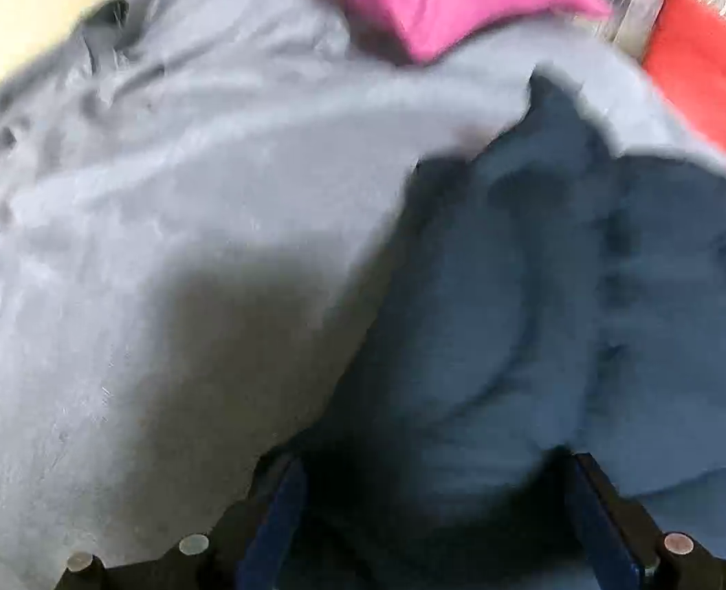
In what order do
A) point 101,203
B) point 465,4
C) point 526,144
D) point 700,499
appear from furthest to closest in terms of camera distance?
point 465,4
point 101,203
point 526,144
point 700,499

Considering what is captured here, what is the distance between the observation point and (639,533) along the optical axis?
2.37 inches

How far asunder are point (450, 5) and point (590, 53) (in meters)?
0.238

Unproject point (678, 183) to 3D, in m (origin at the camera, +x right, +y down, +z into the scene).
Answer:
(0.167, -0.068, 0.178)

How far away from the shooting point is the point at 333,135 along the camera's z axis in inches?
11.06

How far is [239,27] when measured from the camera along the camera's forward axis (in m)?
0.381

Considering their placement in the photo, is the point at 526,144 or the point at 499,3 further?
the point at 499,3

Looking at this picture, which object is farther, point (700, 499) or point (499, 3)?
point (499, 3)

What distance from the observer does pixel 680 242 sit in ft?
0.510

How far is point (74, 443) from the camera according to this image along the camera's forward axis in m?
0.140

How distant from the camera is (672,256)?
0.493ft

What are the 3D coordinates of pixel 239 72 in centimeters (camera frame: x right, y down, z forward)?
(-12.0, -20.5, 34.0)

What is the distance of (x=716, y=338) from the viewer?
124 millimetres

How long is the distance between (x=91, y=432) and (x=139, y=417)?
0.025 meters

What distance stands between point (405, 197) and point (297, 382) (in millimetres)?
133

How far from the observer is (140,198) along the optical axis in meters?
0.226

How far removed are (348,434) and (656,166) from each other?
0.216 metres

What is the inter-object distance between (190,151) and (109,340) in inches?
5.71

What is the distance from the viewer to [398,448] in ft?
0.342

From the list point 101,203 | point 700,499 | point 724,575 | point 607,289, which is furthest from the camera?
point 101,203

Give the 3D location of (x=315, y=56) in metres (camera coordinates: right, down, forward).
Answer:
(-0.059, -0.249, 0.390)

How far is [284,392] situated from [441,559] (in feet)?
0.305

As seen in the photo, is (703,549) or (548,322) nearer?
(703,549)
